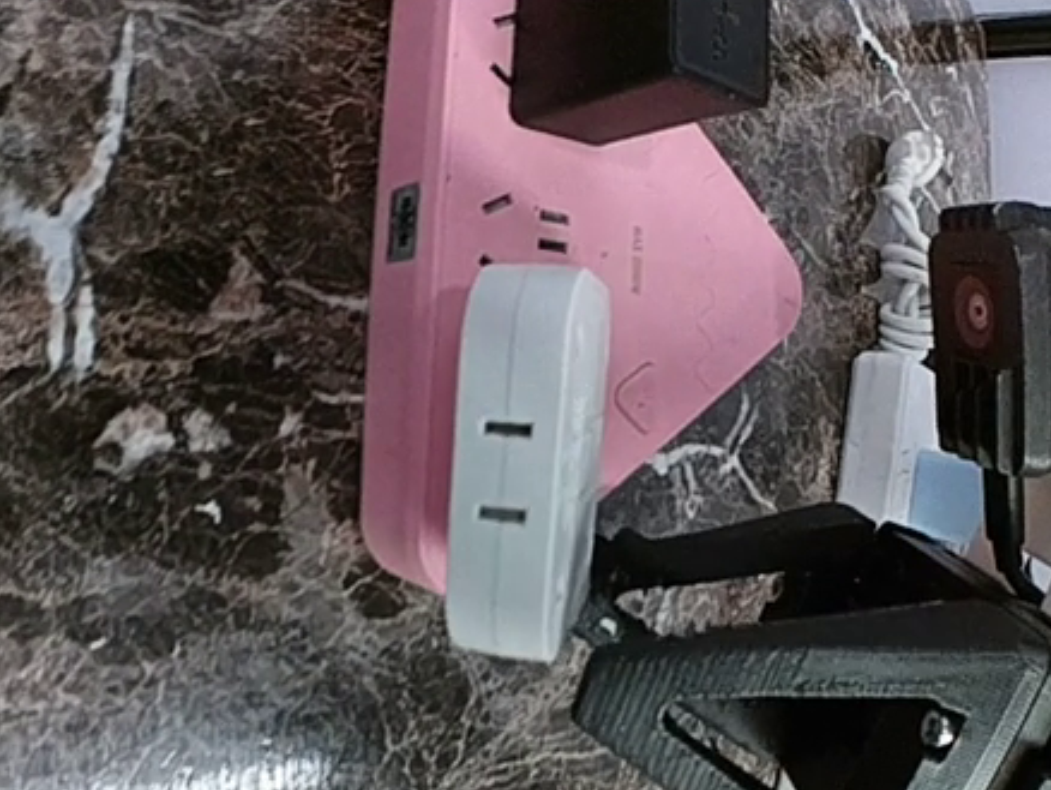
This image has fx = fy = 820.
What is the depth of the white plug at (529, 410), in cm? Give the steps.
Actual size: about 6.5 cm
Endpoints: (512, 657), (540, 266)
Size in pixels = sqrt((540 - 512)^2 + (657 - 266)^2) = 392 px
Distance = focal length * actual size / size in pixels = 820 * 6.5 / 392 = 13.6 cm
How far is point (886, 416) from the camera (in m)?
0.341
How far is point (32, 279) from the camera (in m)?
0.131
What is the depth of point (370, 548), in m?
0.186
